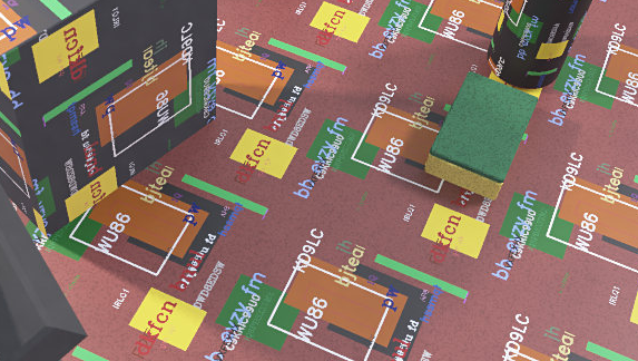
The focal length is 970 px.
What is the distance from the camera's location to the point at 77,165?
69.7 centimetres

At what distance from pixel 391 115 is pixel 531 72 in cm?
12.6

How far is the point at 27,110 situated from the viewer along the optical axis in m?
0.613

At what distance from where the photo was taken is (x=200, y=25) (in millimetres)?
702

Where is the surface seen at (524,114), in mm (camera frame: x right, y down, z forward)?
(169, -55, 805)

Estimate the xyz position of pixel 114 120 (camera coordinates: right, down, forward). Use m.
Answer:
(-0.149, -0.043, 0.696)

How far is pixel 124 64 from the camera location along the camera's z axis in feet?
2.166

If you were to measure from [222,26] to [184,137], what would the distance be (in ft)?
0.440

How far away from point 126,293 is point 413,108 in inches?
11.61

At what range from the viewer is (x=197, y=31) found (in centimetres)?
70.4

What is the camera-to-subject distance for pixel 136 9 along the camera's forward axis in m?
0.631

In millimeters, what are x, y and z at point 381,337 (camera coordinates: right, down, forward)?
(45, 114, 713)

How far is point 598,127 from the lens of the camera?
0.845m

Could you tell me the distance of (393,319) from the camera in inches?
28.42

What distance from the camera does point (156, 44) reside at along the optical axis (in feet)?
2.212
